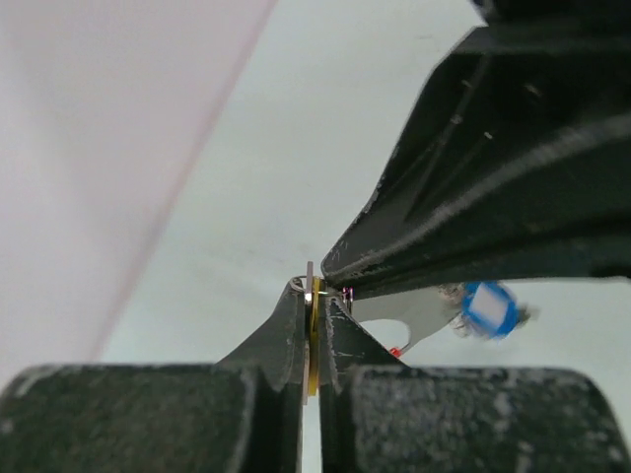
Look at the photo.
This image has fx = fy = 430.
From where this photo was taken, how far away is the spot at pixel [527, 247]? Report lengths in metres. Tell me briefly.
Seen from the camera, the spot at pixel [527, 247] lies at a depth of 0.096 m.

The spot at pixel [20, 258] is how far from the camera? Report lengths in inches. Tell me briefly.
From the viewpoint of this photo, the spot at pixel [20, 258] is 20.9 in away.

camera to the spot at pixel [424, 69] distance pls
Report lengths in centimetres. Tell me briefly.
The spot at pixel [424, 69] is at a depth of 52.1 cm.

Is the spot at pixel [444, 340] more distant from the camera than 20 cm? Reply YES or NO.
YES

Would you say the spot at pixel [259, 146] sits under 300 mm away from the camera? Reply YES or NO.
NO

